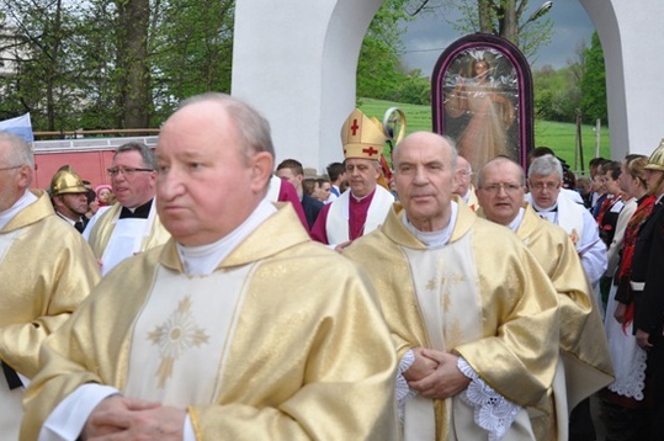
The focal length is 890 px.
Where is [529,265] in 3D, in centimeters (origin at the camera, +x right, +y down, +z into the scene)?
(88, 20, 397)

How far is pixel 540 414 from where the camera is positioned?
4.14 metres

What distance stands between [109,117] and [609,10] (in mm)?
16206

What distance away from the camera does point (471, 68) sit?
1316cm

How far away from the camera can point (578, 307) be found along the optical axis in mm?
4650

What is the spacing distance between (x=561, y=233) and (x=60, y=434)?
3412 millimetres

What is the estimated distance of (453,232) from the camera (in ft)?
13.0

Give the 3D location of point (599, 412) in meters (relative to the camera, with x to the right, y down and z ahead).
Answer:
(2.37, 1.70, 7.89)

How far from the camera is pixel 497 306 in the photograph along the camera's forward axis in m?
3.85

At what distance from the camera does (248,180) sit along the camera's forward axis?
8.19ft

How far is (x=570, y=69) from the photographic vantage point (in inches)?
2515

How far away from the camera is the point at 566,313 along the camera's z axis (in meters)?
4.57

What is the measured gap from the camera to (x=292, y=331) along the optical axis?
2422mm

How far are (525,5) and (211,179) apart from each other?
92.3 ft

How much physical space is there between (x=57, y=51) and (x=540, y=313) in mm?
18561

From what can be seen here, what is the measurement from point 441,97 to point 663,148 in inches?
277

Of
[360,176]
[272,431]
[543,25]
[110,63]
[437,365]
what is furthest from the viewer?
[543,25]

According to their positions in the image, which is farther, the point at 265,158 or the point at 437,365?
the point at 437,365

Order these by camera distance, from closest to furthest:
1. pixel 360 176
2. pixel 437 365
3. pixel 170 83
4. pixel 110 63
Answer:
pixel 437 365
pixel 360 176
pixel 110 63
pixel 170 83

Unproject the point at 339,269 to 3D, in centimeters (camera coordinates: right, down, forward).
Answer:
(2, 14, 255)

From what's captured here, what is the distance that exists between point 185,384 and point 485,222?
2055 millimetres

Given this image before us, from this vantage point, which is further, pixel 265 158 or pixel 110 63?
pixel 110 63

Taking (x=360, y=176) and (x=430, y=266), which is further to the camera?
(x=360, y=176)
